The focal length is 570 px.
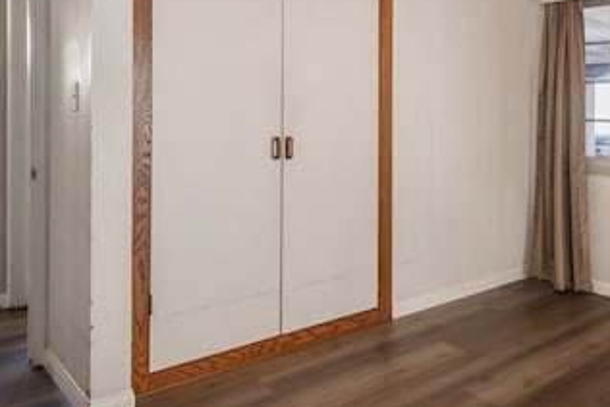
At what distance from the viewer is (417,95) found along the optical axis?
139 inches

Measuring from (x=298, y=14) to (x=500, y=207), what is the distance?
210 cm

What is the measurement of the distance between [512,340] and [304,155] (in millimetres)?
1555

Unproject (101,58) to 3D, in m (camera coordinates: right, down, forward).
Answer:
(-0.79, -0.60, 2.47)

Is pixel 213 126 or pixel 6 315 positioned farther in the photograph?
pixel 6 315

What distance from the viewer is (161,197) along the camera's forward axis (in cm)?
273

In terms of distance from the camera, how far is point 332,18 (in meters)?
3.09

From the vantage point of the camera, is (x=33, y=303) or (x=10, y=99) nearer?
(x=33, y=303)

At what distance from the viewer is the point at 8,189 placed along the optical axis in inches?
160

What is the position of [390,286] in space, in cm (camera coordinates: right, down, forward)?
(55, 50, 355)

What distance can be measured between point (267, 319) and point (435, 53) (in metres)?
1.93

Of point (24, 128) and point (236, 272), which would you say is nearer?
point (236, 272)

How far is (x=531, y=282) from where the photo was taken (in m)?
4.11

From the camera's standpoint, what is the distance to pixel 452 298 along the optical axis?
3827 millimetres

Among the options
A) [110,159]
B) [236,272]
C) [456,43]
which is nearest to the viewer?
[110,159]

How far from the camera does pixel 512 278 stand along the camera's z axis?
13.6 feet

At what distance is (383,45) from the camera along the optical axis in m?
3.31

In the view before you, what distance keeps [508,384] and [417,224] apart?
125cm

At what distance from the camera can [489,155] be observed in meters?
3.92

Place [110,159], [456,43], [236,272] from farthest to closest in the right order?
1. [456,43]
2. [236,272]
3. [110,159]

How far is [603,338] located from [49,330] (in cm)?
287

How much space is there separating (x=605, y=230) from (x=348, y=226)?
1885 mm

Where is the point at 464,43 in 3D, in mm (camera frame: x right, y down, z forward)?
(1096, -1107, 3700)
